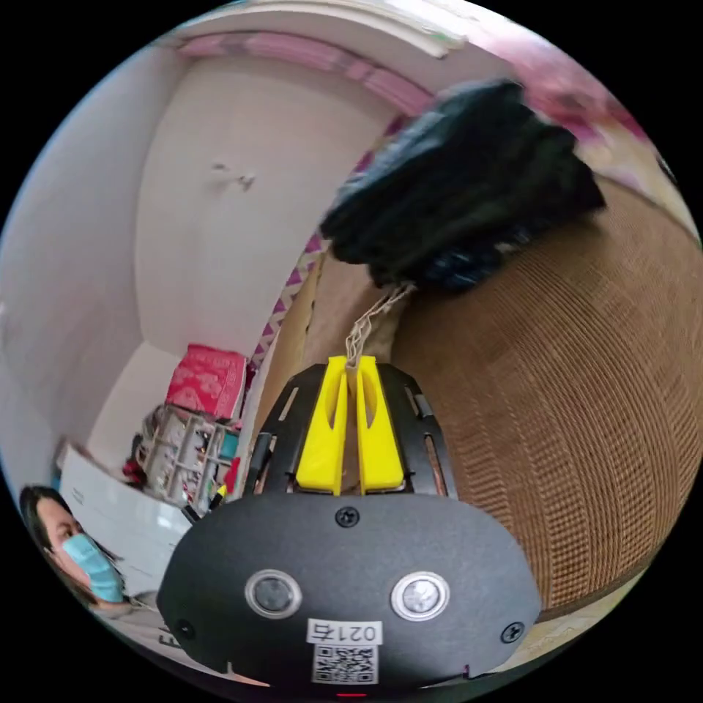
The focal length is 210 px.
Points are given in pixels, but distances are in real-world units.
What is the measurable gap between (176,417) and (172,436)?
0.813 ft

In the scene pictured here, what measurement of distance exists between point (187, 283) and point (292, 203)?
4.608ft

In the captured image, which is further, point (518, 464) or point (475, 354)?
point (475, 354)

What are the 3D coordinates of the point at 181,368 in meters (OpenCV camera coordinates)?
(-2.169, 0.113, 2.106)

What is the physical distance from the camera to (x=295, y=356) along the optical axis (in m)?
0.90

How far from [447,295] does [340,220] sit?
183 millimetres

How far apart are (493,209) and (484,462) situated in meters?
0.26

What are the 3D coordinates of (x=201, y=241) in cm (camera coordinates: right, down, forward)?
(-139.1, -107.1, 141.2)

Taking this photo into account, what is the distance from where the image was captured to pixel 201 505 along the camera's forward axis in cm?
168.0

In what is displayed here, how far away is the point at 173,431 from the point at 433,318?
119.33 inches

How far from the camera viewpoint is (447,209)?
18.7 cm

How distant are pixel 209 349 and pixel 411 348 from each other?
112.74 inches

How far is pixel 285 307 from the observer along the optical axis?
1.98 meters

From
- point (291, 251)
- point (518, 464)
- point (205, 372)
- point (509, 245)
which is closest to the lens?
point (518, 464)

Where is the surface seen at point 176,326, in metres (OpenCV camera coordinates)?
(-2.283, -0.420, 2.100)

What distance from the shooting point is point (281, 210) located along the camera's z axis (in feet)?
4.34

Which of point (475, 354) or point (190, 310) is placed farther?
point (190, 310)

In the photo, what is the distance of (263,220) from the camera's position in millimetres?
1369

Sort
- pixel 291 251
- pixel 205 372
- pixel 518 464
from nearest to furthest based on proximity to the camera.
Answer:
pixel 518 464 < pixel 291 251 < pixel 205 372

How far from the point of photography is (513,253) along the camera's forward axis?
0.643ft

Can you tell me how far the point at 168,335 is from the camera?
7.153 feet

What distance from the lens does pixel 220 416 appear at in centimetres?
207.5

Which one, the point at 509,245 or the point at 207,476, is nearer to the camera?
the point at 509,245
